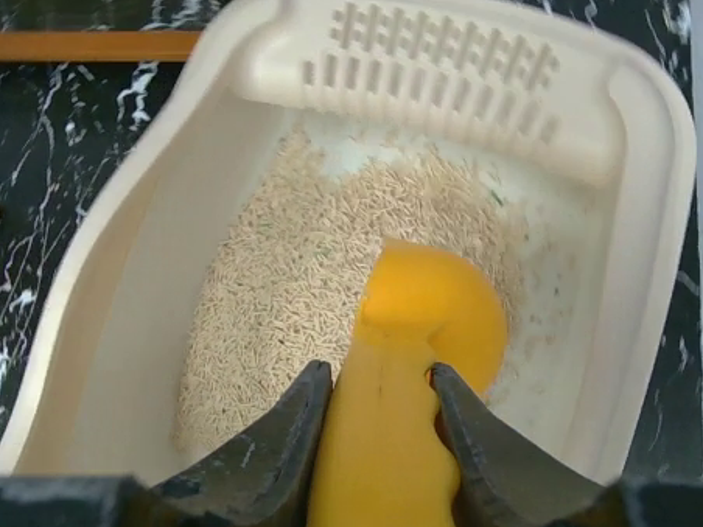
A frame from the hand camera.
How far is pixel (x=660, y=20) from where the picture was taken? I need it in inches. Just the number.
15.8
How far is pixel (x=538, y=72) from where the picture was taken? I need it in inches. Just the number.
12.0
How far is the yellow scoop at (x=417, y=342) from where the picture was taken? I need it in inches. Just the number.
6.2
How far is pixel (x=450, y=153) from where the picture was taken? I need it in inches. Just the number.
16.0
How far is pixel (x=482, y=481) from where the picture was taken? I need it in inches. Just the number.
3.0
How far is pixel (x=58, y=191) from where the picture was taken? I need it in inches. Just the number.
18.4
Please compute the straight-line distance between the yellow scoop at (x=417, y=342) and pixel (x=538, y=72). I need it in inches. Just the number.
8.0
